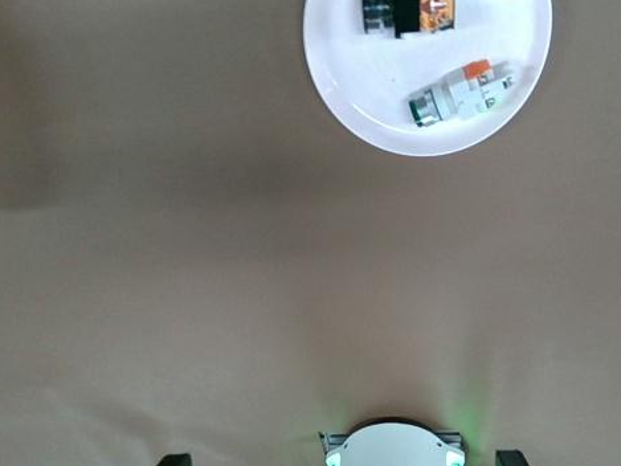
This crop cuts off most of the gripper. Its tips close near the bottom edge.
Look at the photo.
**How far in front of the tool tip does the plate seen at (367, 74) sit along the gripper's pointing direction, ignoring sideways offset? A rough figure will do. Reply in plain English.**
Close to 27 cm.

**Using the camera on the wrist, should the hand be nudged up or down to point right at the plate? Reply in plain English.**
Shift up.

